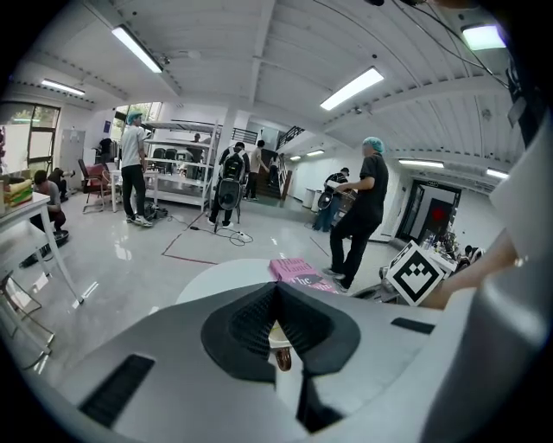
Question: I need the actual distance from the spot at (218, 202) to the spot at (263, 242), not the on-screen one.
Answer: 1.03 meters

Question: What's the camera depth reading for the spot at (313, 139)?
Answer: 3.92 meters

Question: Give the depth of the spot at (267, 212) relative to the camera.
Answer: 3.70 meters

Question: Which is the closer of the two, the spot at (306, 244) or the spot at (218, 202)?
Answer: the spot at (218, 202)

